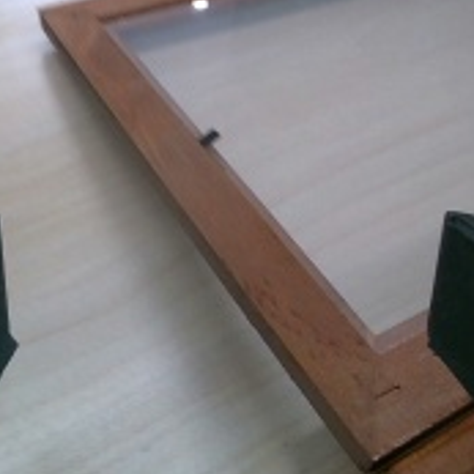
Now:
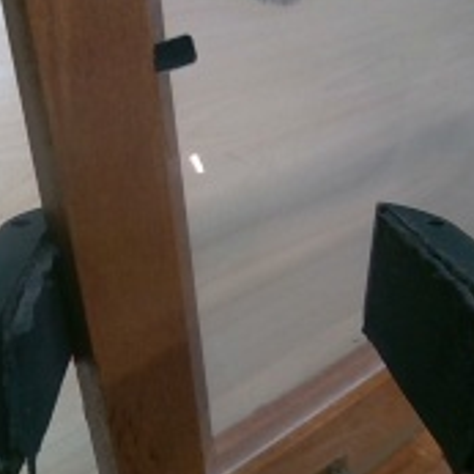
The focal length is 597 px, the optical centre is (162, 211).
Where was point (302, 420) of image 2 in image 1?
out of view
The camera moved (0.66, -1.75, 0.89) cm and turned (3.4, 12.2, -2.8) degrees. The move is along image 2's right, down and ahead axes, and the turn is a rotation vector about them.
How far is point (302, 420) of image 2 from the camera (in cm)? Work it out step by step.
Same point in image 1: out of view, so can't triangulate
Depth by eye ~ 12.1 cm
